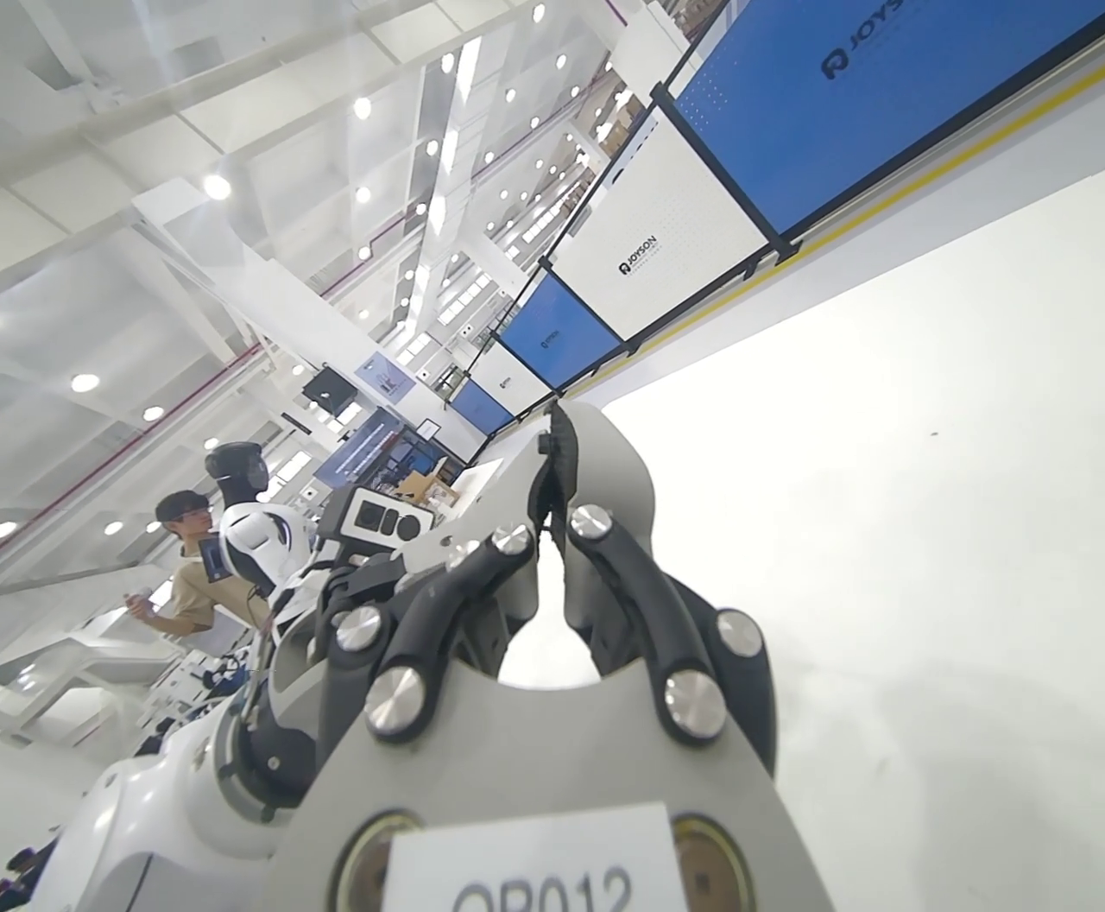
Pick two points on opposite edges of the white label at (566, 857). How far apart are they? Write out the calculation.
Actual span ≈ 3.4 cm
Edges: (389, 857), (675, 857)
Apparent span = 675 - 389 = 286 px
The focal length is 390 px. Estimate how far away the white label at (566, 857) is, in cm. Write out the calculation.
Distance from the camera = focal length × actual span / apparent span = 390 × 3.4 / 286 = 4.6 cm
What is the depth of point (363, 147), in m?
4.139
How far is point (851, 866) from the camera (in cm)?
14.8
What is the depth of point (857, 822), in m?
0.155
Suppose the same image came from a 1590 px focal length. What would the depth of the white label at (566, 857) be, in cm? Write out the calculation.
Distance from the camera = focal length × actual span / apparent span = 1590 × 3.4 / 286 = 18.9 cm
